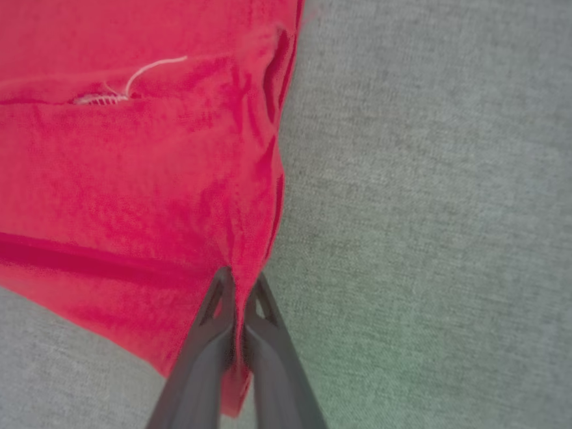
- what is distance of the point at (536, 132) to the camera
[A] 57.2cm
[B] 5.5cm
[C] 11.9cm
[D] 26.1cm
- C
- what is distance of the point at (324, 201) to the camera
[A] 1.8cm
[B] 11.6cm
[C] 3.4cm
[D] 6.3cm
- B
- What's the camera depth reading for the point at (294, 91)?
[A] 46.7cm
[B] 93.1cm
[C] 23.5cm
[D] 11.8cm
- D
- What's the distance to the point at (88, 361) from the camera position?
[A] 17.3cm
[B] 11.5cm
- B
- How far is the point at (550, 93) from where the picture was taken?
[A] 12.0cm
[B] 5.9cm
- A
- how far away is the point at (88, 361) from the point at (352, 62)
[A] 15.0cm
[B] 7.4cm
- A
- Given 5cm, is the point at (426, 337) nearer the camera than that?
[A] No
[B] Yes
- A
